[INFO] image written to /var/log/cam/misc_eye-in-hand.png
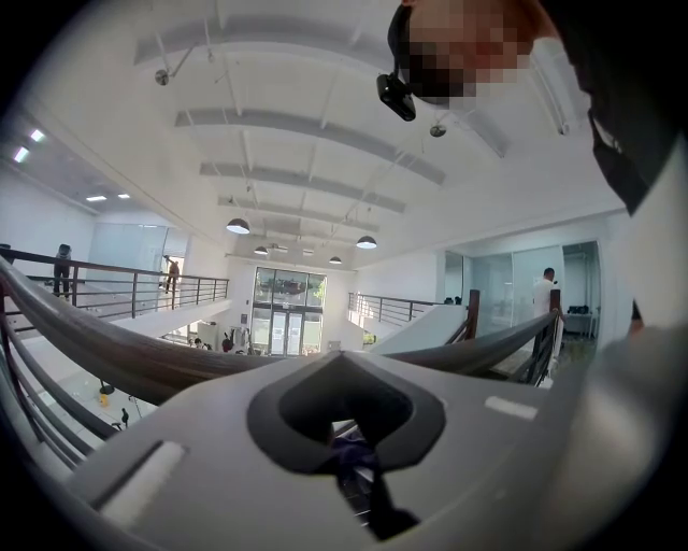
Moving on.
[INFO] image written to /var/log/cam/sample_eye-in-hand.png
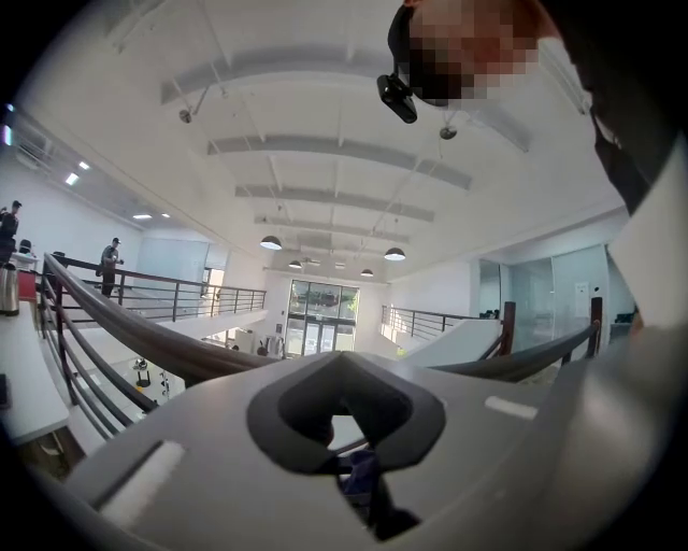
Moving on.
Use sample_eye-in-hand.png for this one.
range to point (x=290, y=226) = 4.80 m
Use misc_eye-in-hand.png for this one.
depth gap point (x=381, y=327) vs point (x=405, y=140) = 2.62 m
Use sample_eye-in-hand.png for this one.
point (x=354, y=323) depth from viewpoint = 7.20 m
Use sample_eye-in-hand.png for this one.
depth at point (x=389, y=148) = 2.22 m
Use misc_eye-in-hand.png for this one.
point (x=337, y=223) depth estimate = 4.82 m
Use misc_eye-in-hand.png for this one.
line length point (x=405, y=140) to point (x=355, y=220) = 2.97 m
